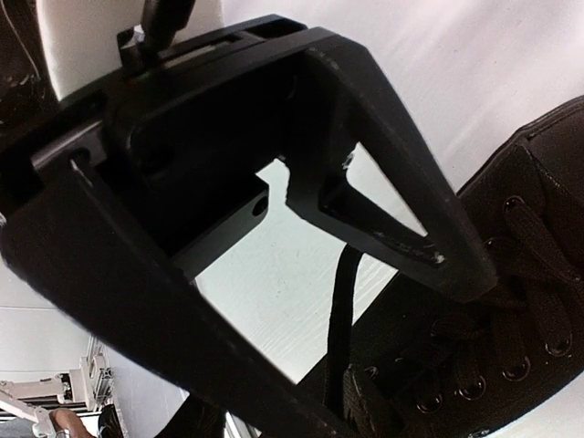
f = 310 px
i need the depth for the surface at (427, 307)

The range from the camera to the surface at (427, 307) is 4.1 inches.

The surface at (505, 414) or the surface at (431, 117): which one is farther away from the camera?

In terms of distance to the camera, between the surface at (505, 414) and the surface at (431, 117) the larger belongs to the surface at (431, 117).

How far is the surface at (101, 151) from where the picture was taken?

The camera is separated from the surface at (101, 151) by 2.4 inches.

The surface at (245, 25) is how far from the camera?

The distance from the camera to the surface at (245, 25) comes out to 3.3 inches.

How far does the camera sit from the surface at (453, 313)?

The surface at (453, 313) is at a depth of 3.6 inches.

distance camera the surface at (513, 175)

Seen from the camera, the surface at (513, 175) lies at a depth of 3.6 inches.

